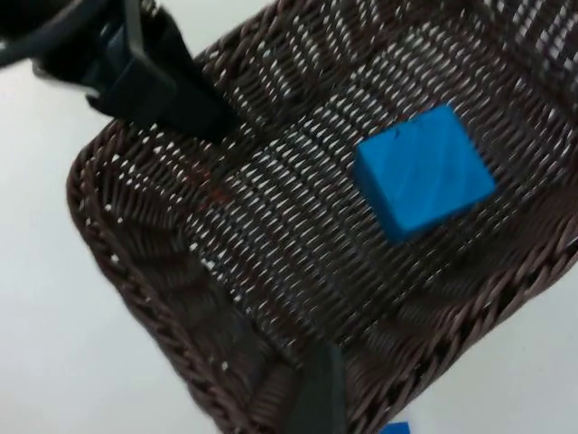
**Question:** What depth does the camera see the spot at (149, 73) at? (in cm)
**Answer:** Looking through the camera, the spot at (149, 73) is about 20.1 centimetres away.

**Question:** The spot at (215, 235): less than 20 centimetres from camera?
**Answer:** No

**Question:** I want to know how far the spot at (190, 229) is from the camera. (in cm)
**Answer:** The distance between the lens and the spot at (190, 229) is 40.3 centimetres.

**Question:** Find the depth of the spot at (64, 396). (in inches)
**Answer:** The spot at (64, 396) appears at a camera distance of 15.7 inches.

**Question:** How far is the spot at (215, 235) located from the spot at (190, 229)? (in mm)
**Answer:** Measured point to point, the spot at (215, 235) and the spot at (190, 229) are 19 millimetres apart.

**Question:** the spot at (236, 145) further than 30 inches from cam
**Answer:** No

